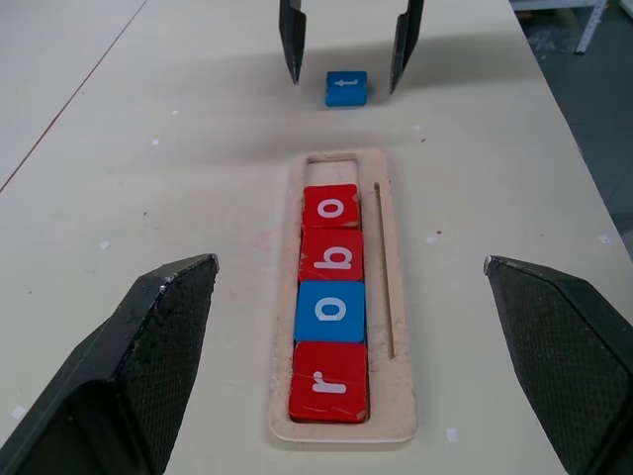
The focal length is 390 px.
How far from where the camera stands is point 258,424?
6.01 inches

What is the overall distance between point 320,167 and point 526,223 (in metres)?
0.118

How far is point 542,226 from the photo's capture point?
200 millimetres

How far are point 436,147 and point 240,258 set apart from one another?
0.138 meters

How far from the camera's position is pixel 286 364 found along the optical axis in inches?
6.39

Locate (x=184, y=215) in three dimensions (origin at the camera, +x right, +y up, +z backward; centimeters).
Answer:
(-7.6, 1.4, -22.5)

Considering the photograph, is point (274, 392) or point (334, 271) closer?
point (274, 392)

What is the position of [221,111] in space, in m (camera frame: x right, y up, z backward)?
(-0.070, 0.095, -0.286)

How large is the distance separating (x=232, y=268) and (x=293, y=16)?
162 millimetres

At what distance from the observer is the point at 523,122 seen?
9.88 inches

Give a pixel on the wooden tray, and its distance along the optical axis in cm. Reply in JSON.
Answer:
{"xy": [385, 396], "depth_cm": 15.2}

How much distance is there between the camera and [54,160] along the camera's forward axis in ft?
0.880

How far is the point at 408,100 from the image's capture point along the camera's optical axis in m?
0.274

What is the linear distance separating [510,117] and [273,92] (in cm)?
16.9

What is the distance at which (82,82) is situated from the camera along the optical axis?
0.334 m

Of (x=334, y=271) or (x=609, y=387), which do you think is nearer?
(x=609, y=387)

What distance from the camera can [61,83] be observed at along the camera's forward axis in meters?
0.335

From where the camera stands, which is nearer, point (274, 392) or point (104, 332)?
point (104, 332)
